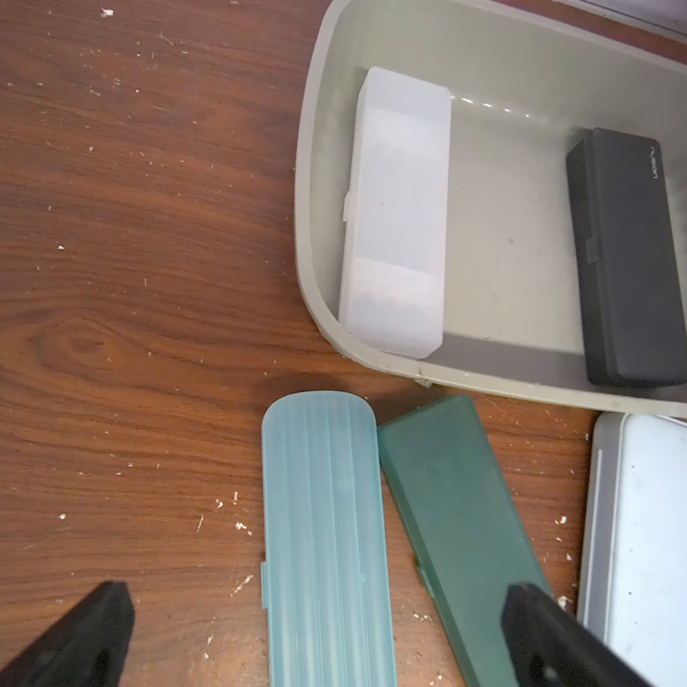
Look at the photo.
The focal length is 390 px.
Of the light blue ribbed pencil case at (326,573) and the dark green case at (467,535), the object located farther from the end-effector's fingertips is the dark green case.
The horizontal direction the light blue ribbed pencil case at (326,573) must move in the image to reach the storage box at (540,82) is right.
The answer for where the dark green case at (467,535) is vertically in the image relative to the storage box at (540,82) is down.
